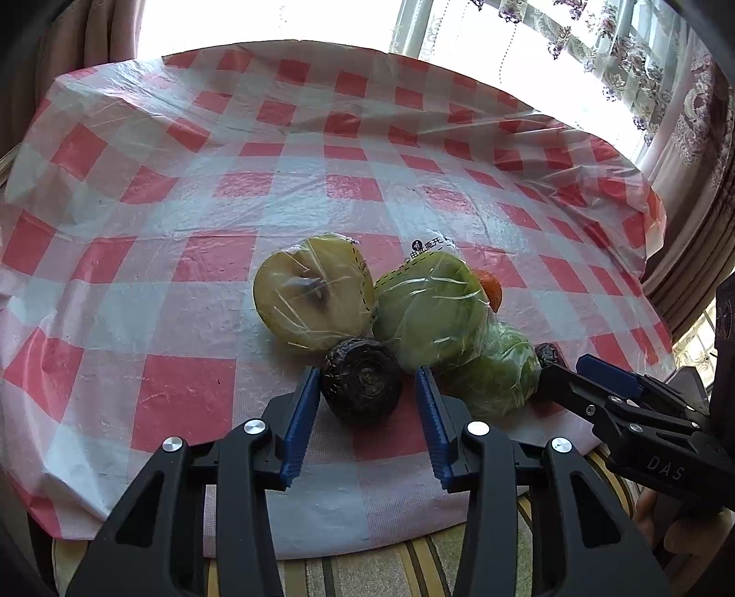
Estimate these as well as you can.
Give me the depth of point (295, 115). Report lengths in millimeters. Use a full sentence.

The camera's distance to point (295, 115) comes out to 370mm.

Point (236, 335) to point (479, 109), how far (millimeters)? Use a full sentence.

The vector from point (236, 335) to point (479, 109) has a length of 616mm.

Tell me how far into the scene point (236, 335) sits, measured from the camera. Report lengths in millimeters. Use a full sentence.

Along the camera's viewing axis, point (236, 335) is 143mm out.

